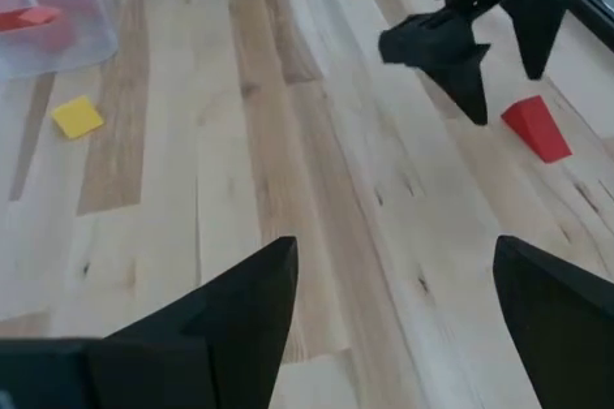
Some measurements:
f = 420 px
Input: Would the red block at pixel 527,116 mostly fit inside a crop of the image's right half?
Output: Yes.
Input: Which of the yellow block at pixel 78,120 or the red block at pixel 527,116 does not have the other one to its right, from the camera's view?
Output: The red block.
Input: If this photo were mirrored horizontally, on which side of the yellow block at pixel 78,120 would the gripper appear, right or left?
Output: Left.
